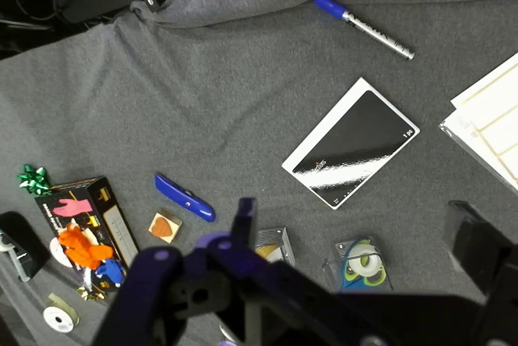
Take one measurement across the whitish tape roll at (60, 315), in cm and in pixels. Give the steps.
Real size ≈ 8.1 cm
Edge pixels: (48, 306), (73, 327)
Apparent size = √((73 − 48)² + (327 − 306)²) = 33 px
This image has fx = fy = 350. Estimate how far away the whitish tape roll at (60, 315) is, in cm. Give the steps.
Distance = focal length × real size / apparent size = 350 × 8.1 / 33 = 85.9 cm
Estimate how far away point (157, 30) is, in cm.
56.8
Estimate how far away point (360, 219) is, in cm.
63.3
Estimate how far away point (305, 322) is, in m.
0.078
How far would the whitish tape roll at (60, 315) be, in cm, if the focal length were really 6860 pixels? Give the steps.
Distance = focal length × real size / apparent size = 6860 × 8.1 / 33 = 1683.8 cm
